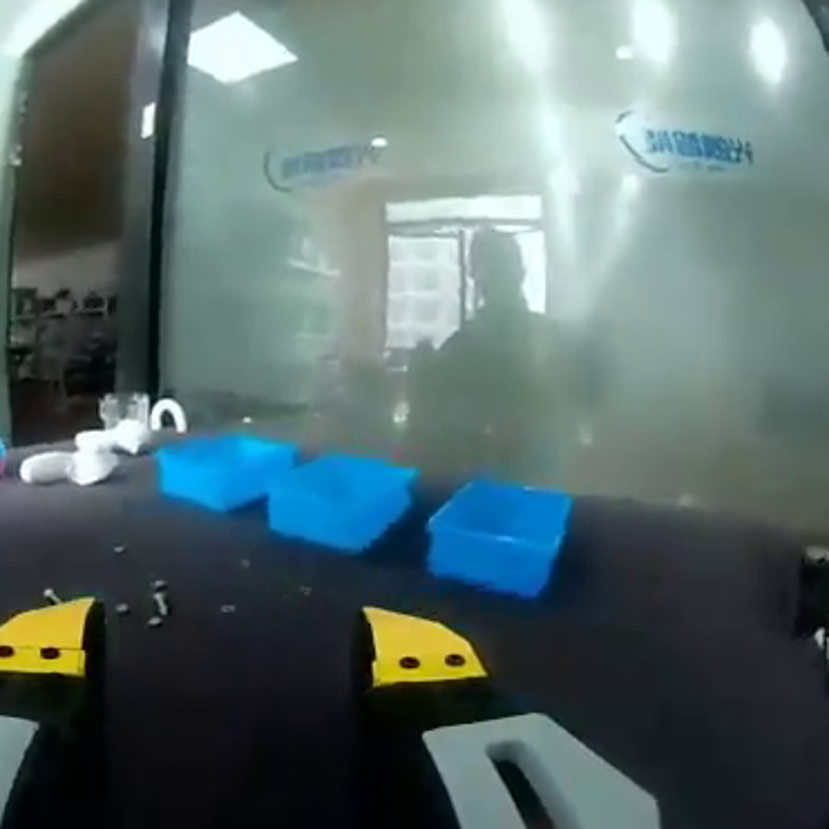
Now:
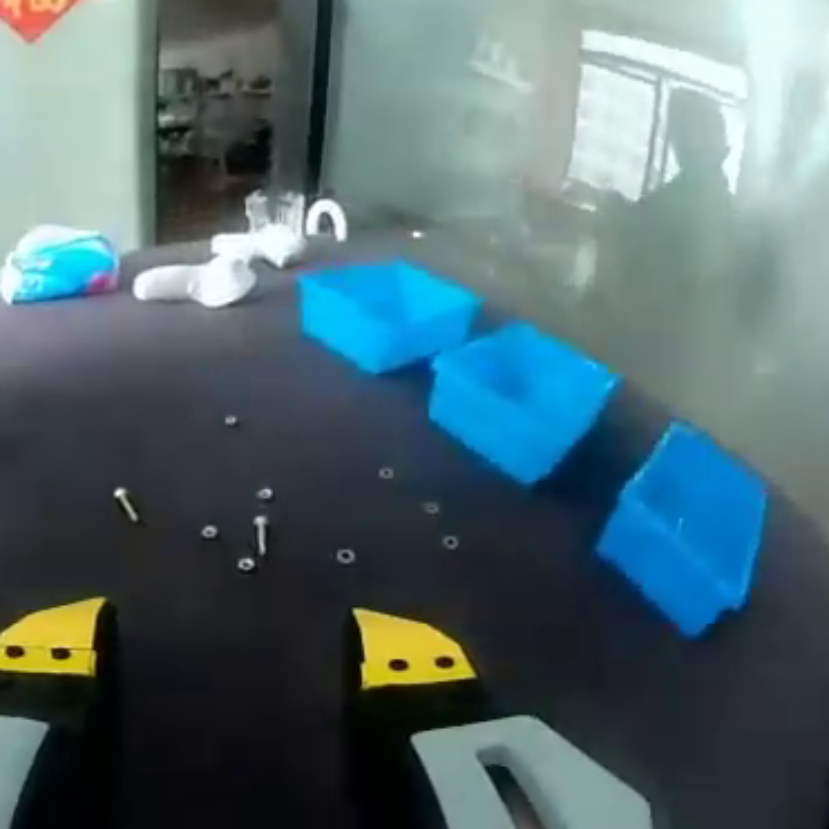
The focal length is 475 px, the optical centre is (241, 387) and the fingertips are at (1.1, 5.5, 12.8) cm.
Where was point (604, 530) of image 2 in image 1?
[429, 558]
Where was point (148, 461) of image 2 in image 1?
[63, 575]
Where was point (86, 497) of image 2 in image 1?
[21, 598]
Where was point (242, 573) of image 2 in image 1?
[152, 627]
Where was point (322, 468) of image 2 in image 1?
[197, 566]
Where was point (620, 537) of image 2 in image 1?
[444, 551]
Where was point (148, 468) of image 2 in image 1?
[64, 578]
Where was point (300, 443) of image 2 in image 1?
[177, 555]
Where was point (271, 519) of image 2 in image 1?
[167, 595]
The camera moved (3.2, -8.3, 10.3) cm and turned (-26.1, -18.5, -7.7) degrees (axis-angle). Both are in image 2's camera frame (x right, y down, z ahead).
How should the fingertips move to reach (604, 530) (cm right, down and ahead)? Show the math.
Match in image 1: (429, 558)
Lens distortion: too large to triangulate
Depth: about 24.3 cm
Right of the camera: about 24.8 cm
Down from the camera: about 9.8 cm
Offset = (right, down, depth) - fingertips = (24.8, 9.8, 24.3) - (1.1, 5.5, 12.8) = (23.7, 4.3, 11.5) cm
Between the fingers? no
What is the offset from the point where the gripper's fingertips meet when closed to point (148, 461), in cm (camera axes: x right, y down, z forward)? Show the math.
Match in image 1: (63, 575)
Lens distortion: too large to triangulate
Depth: about 30.8 cm
Right of the camera = (x - centre x) * depth / focal length = (148 - 241) * 30.8 / 475 = -6.0 cm
Down from the camera = (y - centre y) * depth / focal length = (461 - 387) * 30.8 / 475 = 4.8 cm
Offset = (right, down, depth) - fingertips = (-6.0, 4.8, 30.8) - (1.1, 5.5, 12.8) = (-7.1, -0.7, 18.0) cm
Between the fingers? no
